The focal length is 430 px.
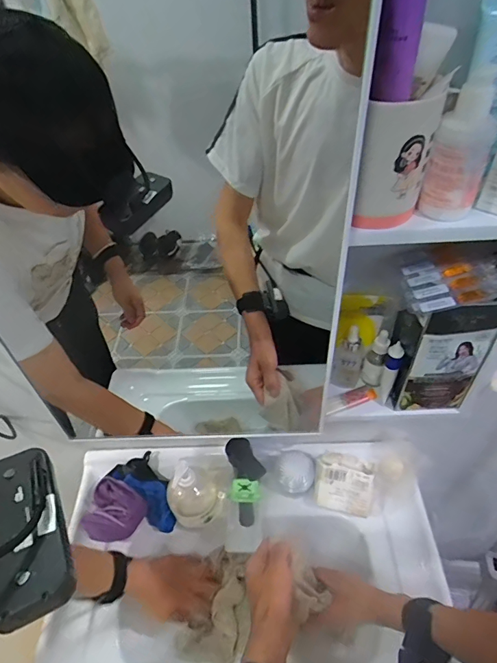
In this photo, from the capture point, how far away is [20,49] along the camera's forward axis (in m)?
0.42

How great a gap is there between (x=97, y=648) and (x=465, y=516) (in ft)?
3.50

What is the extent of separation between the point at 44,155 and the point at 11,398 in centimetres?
41.2

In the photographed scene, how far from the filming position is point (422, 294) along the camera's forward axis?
424 mm

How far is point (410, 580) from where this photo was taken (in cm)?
66.9

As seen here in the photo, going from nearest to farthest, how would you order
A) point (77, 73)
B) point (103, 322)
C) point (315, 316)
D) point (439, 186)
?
point (439, 186), point (77, 73), point (315, 316), point (103, 322)

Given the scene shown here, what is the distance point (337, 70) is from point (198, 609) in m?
0.85

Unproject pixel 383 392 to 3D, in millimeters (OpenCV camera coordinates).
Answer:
(180, 82, 572)

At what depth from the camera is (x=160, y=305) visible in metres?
2.19

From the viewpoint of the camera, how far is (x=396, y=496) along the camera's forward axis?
735 millimetres

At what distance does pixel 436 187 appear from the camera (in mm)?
349

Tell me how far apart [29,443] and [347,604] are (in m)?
0.59

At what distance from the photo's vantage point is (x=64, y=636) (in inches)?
25.15

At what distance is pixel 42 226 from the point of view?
0.69 m

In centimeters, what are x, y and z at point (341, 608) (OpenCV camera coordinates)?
(12.2, 36.6, 57.3)

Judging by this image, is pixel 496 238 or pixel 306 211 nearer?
pixel 496 238

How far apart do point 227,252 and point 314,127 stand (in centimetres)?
25.0

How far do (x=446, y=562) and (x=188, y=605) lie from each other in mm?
924

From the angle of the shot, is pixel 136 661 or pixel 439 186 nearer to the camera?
pixel 439 186

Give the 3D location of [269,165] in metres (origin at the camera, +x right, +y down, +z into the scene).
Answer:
(0.036, -0.285, 0.725)

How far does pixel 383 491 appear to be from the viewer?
74.2cm

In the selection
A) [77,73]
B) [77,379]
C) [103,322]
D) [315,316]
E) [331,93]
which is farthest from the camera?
[103,322]
